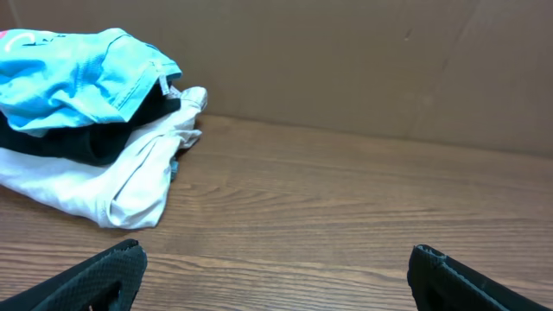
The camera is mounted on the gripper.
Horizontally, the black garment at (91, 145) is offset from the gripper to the left.
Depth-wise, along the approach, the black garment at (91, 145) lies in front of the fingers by 8.2 inches.
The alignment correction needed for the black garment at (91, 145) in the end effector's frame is 8.1 inches left and 2.0 inches down.
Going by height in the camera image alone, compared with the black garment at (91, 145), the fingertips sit lower.
